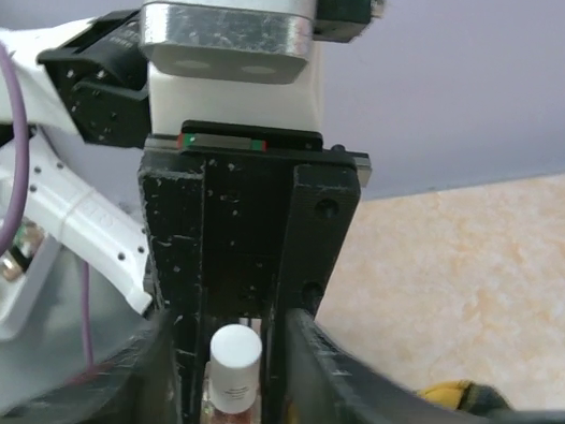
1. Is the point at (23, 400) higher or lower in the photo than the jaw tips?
Lower.
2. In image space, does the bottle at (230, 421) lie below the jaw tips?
Yes.
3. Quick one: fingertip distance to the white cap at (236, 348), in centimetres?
Around 1.3 centimetres.
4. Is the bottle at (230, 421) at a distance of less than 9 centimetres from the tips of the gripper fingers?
Yes.
